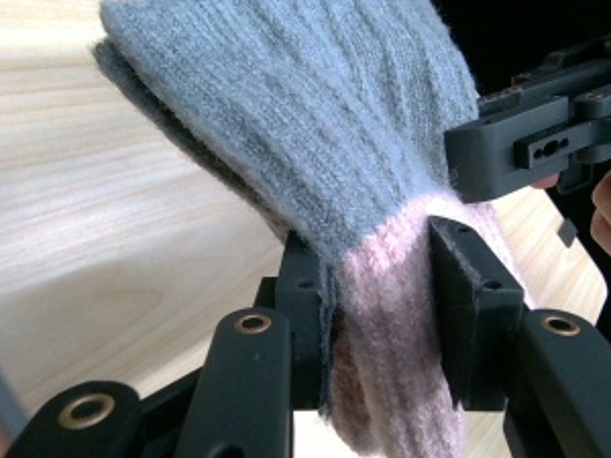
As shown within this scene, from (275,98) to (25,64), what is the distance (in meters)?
0.206

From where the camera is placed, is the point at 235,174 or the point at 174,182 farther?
the point at 174,182

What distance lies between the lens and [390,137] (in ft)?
0.353

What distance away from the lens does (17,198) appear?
206mm

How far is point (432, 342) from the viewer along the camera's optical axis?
0.093 meters

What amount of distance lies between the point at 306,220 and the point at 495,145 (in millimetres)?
69

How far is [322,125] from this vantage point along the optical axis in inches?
3.70

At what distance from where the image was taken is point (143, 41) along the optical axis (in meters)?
0.085

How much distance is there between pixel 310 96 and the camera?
95 millimetres

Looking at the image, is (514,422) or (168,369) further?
(168,369)

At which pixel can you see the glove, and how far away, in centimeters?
[316, 112], 9.4 centimeters

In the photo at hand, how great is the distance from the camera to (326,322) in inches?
3.49

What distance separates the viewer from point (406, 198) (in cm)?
9.9

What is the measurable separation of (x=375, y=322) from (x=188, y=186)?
188 mm

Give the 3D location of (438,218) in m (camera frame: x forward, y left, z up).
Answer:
(0.101, -0.031, 0.002)

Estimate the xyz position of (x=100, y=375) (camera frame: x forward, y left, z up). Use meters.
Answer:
(0.192, 0.085, -0.062)

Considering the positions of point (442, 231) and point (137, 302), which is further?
point (137, 302)

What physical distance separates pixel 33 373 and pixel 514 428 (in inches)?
7.13
